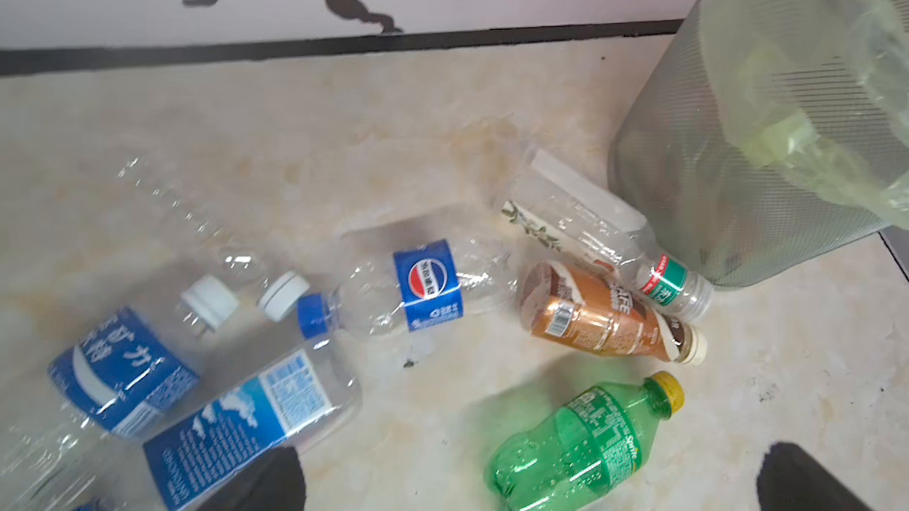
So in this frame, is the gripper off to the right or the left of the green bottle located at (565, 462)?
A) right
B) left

B

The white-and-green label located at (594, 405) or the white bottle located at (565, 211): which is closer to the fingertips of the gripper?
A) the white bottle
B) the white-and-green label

B

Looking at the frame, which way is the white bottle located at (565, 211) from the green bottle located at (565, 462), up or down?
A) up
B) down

A

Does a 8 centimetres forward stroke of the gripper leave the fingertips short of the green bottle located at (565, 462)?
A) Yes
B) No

A

